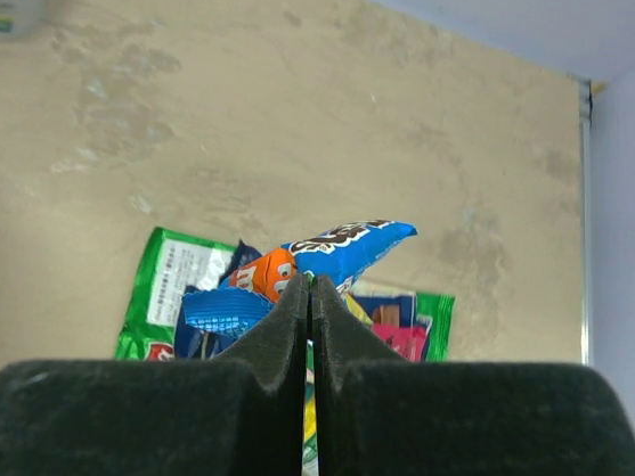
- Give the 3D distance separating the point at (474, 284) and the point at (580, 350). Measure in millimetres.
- 145 mm
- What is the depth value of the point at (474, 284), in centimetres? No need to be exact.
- 48 cm
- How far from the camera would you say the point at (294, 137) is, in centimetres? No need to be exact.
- 48 cm
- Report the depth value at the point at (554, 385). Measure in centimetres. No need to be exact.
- 3 cm
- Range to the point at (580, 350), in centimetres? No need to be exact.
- 50 cm
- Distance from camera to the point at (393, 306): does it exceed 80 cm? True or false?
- False
